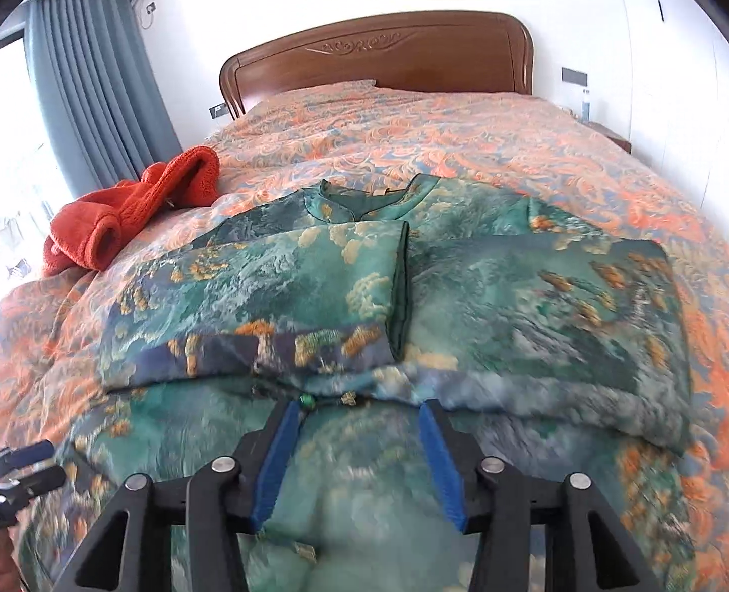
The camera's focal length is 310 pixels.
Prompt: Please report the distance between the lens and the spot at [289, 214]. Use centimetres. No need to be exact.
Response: 37

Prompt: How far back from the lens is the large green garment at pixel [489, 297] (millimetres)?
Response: 200

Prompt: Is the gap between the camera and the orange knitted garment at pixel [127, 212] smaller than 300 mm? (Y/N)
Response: N

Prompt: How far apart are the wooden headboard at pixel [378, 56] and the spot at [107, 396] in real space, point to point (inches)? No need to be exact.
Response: 71

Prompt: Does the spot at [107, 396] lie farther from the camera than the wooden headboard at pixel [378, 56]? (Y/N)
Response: N

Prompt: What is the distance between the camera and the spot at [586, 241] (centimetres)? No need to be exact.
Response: 22

